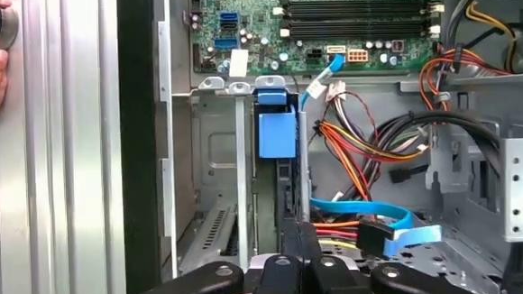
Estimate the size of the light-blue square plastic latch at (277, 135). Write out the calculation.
Physical span ≈ 2.6 cm
Edge pixels: (277, 113), (277, 158)
Span in pixels = 158 - 113 = 45 px
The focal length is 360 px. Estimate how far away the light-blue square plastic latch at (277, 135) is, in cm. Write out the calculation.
Distance = focal length × physical span / span in pixels = 360 × 2.6 / 45 = 20.8 cm
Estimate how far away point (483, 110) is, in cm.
28.3
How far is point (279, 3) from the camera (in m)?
0.35
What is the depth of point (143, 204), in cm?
19.4
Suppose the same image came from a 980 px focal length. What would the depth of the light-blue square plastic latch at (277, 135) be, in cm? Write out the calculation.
Distance = focal length × physical span / span in pixels = 980 × 2.6 / 45 = 56.6 cm
